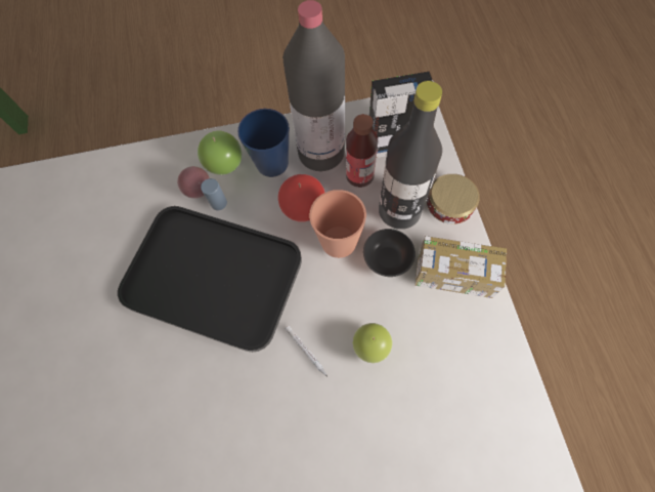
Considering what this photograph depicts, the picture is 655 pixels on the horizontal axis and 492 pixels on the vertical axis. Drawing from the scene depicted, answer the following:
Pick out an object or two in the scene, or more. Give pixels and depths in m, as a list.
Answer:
- cylinder (214, 194): 0.772 m
- box (461, 267): 0.699 m
- pen (305, 350): 0.715 m
- bowl (389, 252): 0.777 m

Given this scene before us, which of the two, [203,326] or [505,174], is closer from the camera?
[203,326]

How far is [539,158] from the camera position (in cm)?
172.5

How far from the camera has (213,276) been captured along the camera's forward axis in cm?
77.2

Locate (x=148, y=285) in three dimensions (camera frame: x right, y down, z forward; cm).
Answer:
(-29.9, 6.6, 77.0)

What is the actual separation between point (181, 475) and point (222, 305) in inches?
9.88

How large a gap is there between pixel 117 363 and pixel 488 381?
57.6 centimetres

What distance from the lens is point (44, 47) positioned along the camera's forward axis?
2025mm

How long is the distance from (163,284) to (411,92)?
0.508m

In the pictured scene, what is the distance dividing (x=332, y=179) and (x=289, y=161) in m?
0.090

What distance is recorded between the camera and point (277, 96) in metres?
1.878

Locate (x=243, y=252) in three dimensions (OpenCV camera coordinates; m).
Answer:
(-0.144, 0.011, 0.787)

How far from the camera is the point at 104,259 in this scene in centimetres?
79.4

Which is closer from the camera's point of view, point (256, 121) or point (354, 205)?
point (354, 205)

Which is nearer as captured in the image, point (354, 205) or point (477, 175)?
point (354, 205)

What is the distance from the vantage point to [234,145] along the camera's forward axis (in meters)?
0.806

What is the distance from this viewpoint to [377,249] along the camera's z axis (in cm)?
77.9

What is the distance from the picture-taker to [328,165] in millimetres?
832
